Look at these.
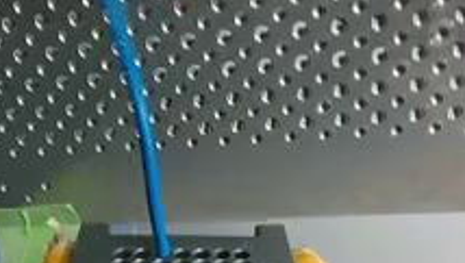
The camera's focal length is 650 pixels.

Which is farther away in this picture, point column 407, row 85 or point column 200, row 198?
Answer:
point column 200, row 198
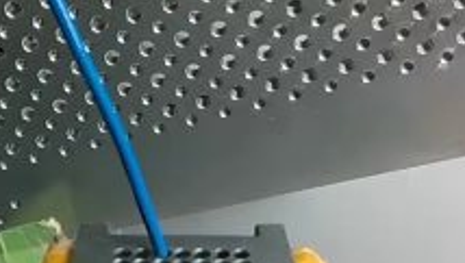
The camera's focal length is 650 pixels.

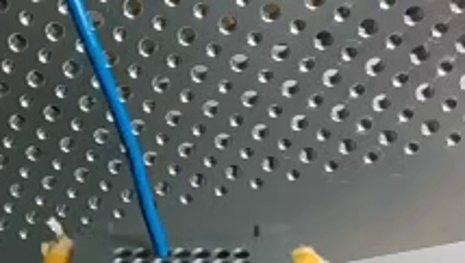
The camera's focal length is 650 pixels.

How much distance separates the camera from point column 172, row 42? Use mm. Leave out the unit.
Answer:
313
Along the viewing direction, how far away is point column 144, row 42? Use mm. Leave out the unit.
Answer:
316
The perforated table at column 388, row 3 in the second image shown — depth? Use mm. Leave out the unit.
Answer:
343
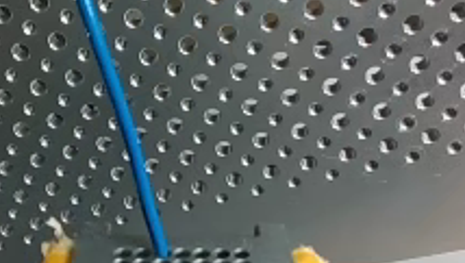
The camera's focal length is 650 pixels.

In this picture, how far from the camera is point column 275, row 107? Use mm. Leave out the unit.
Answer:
329
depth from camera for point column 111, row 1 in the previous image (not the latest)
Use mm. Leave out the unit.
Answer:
302
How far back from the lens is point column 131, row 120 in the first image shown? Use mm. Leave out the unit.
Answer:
397
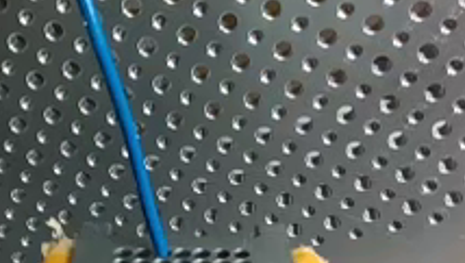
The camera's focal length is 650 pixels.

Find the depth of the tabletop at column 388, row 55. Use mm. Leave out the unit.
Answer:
306
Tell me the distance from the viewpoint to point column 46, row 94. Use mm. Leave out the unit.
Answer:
321
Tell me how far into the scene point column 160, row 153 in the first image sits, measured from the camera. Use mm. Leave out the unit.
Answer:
411
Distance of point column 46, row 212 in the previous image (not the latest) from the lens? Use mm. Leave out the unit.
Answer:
366
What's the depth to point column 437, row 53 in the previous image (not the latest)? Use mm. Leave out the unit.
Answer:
313
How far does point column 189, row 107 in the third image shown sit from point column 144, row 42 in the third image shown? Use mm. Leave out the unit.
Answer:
40
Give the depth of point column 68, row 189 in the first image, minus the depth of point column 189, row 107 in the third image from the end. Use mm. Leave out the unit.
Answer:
106
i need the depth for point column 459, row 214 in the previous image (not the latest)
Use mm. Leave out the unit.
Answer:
359
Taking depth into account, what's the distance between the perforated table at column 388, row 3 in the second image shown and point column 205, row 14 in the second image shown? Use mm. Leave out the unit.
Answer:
92
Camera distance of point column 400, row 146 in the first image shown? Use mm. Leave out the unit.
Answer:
394
